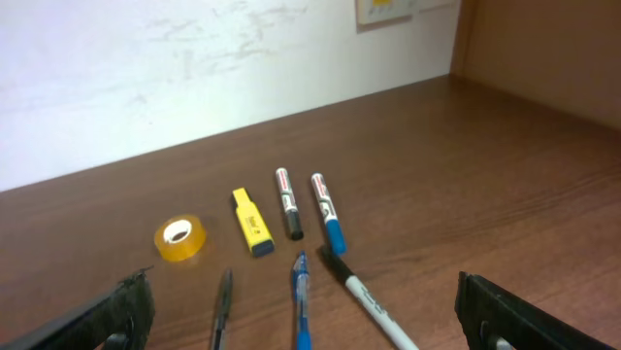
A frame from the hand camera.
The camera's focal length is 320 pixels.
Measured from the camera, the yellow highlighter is 0.34 meters away.
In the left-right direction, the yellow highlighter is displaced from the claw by 0.06 meters to the left.
